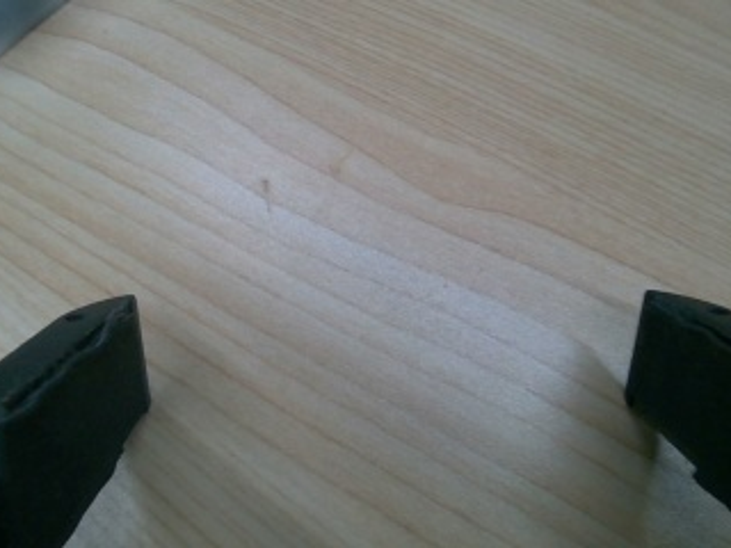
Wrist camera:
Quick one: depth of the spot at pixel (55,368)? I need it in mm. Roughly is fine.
The depth is 61 mm.
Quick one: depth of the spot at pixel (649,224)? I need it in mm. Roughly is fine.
The depth is 122 mm.
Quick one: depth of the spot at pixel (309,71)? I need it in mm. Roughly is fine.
The depth is 140 mm.
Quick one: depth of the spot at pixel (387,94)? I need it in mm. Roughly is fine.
The depth is 137 mm.
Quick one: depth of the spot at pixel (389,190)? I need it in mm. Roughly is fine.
The depth is 123 mm.
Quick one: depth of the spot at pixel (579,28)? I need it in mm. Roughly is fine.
The depth is 153 mm.
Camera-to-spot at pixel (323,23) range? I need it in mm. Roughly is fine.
The depth is 149 mm.
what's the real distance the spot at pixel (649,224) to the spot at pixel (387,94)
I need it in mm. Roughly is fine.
That's roughly 74 mm.
